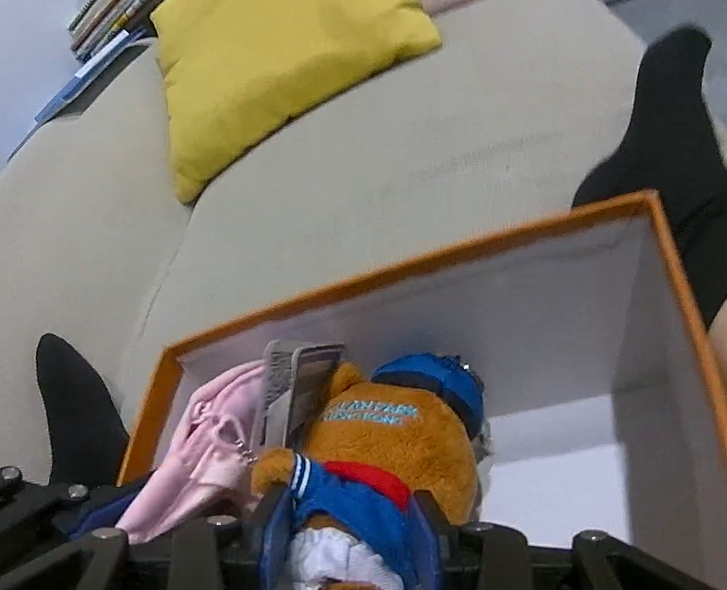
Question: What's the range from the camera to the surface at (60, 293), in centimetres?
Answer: 56.7

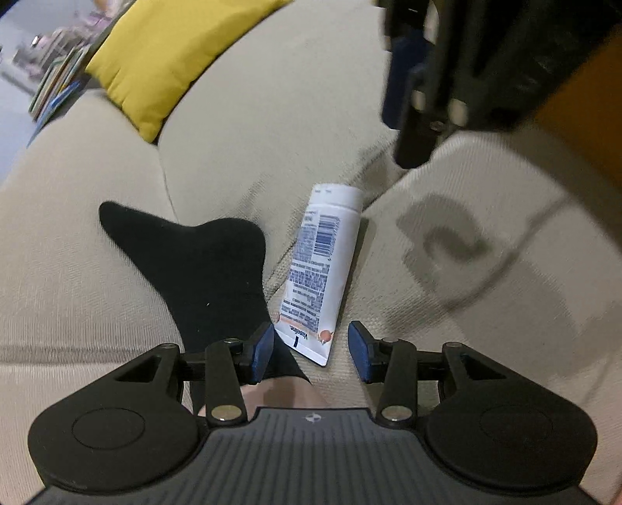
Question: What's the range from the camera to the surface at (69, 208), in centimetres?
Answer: 24.9

